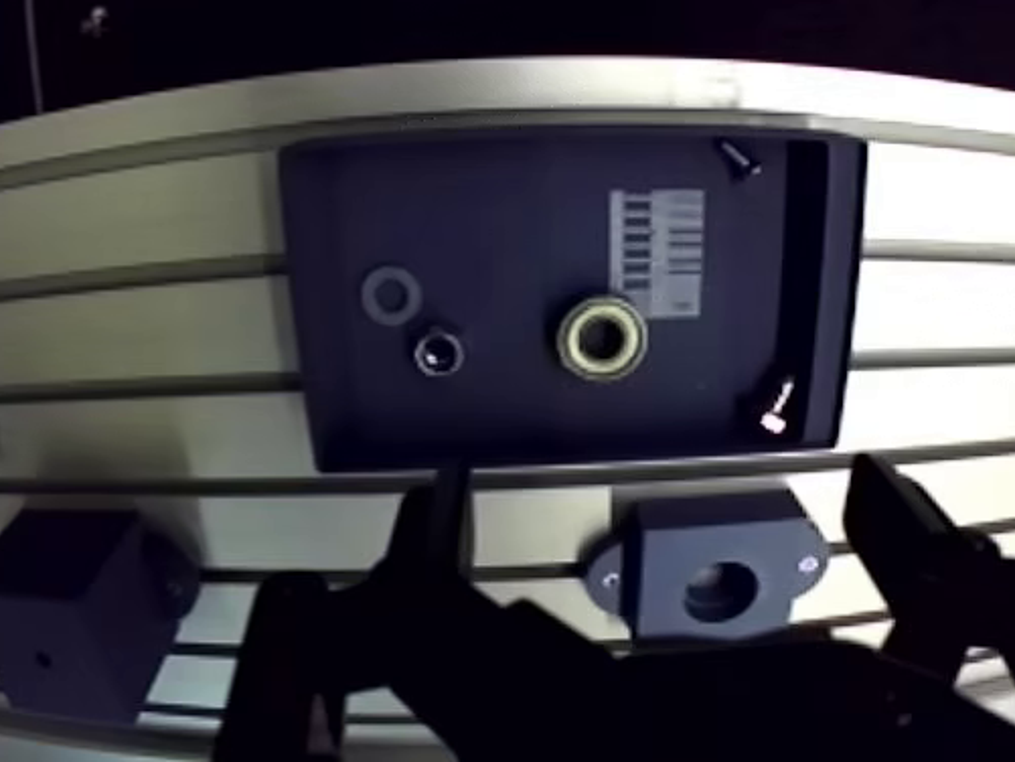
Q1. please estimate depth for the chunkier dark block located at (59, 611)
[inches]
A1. approx. 10.7 in

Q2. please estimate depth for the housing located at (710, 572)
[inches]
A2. approx. 14.1 in

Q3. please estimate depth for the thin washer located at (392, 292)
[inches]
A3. approx. 11.5 in

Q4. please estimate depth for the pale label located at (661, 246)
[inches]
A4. approx. 11.4 in

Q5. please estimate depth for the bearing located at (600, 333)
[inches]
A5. approx. 11.7 in

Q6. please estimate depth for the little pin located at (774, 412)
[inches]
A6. approx. 11.9 in

